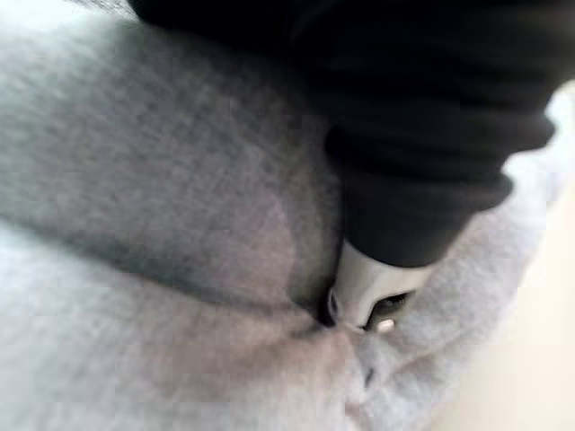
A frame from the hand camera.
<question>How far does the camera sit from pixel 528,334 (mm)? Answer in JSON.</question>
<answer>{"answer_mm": 113}</answer>
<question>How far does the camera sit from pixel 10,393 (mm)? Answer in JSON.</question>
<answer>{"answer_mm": 45}</answer>
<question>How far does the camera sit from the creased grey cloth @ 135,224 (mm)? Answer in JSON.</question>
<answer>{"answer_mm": 66}</answer>
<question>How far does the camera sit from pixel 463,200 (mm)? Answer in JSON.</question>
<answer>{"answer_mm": 57}</answer>
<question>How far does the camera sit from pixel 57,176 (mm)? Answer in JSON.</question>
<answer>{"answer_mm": 60}</answer>
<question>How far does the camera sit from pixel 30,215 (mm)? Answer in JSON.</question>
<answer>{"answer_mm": 60}</answer>
